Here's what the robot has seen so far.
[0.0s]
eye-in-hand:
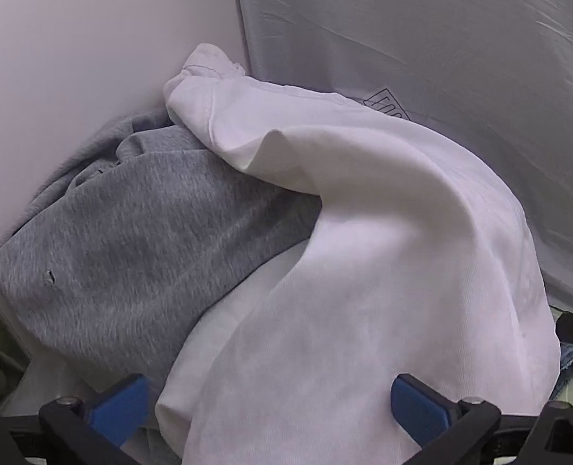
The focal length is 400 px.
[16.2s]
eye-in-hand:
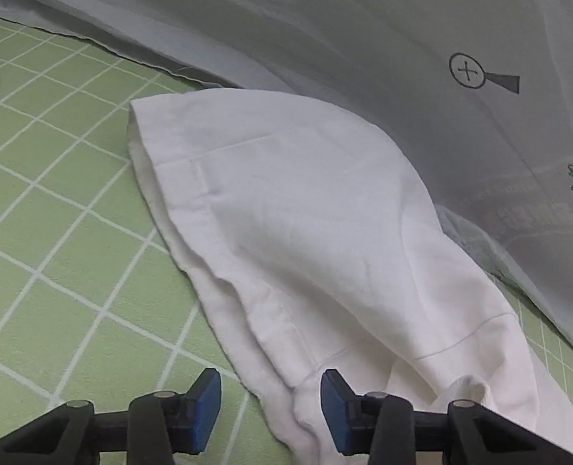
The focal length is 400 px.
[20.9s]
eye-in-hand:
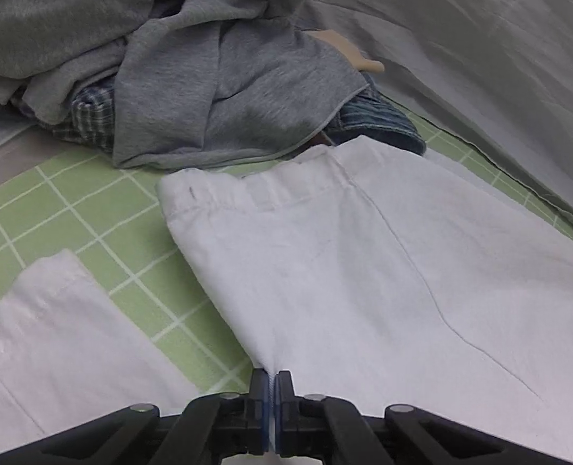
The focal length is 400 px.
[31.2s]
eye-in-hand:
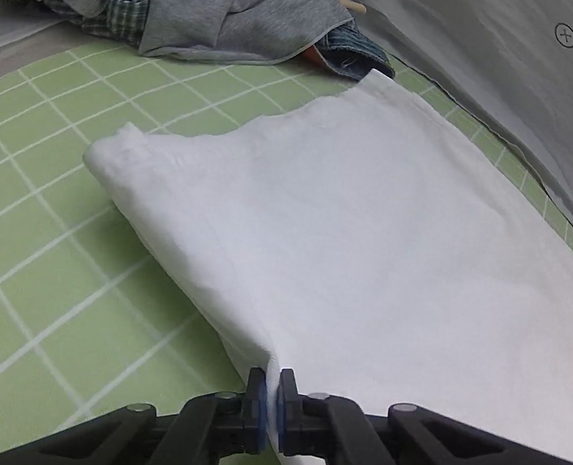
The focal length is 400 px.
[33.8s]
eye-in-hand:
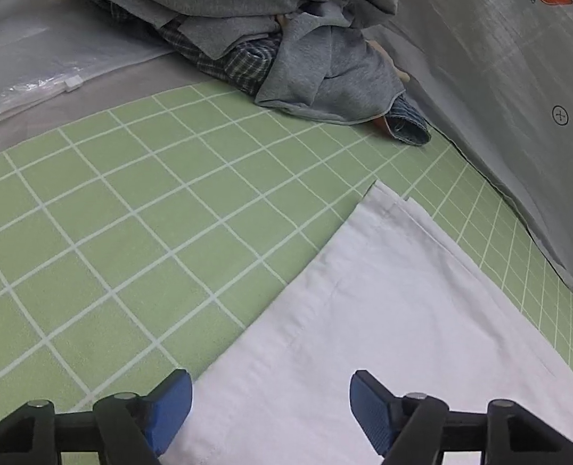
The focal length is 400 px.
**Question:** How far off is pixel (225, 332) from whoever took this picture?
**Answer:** It's 22.4 cm away.

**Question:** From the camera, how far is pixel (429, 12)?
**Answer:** About 52.5 cm from the camera.

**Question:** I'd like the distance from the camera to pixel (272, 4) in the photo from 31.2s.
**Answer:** Somewhere near 32.0 cm.

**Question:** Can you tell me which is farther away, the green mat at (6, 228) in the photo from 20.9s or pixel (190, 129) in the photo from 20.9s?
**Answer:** Pixel (190, 129) in the photo from 20.9s lies farther out.

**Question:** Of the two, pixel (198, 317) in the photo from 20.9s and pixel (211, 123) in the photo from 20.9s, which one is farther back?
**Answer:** The farther one is pixel (211, 123) in the photo from 20.9s.

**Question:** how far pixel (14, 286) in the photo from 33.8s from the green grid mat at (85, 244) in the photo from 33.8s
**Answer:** The distance is about 5.1 cm.

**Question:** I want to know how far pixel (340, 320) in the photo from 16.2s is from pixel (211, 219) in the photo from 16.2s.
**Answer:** Roughly 7.9 cm in a straight line.

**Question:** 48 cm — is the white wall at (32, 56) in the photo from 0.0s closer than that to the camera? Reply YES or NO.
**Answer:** YES

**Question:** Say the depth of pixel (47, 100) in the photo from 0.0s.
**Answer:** Depth: 30.1 cm.

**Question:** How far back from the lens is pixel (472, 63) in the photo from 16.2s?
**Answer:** Pixel (472, 63) in the photo from 16.2s sits about 23.6 cm away.

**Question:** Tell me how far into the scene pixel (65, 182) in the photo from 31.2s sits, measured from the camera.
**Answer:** Its depth is about 20.2 cm.

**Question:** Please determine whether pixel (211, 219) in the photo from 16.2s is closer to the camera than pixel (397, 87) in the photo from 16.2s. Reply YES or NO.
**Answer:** YES

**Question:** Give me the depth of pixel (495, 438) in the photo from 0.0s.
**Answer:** Depth: 7.5 cm.

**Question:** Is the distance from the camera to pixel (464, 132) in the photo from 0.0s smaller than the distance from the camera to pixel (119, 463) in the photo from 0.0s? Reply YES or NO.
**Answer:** NO

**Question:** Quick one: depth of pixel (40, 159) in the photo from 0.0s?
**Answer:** I'd estimate 30.1 cm.

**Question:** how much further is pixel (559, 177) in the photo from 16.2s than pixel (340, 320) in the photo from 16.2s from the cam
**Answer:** Approximately 8.6 cm.

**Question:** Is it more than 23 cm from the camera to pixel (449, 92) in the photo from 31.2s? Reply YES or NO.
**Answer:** YES

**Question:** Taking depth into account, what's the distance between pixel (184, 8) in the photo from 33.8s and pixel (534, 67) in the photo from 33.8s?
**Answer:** It's about 46.5 cm.

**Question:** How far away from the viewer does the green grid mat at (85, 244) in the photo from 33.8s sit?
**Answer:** Around 21.6 cm.

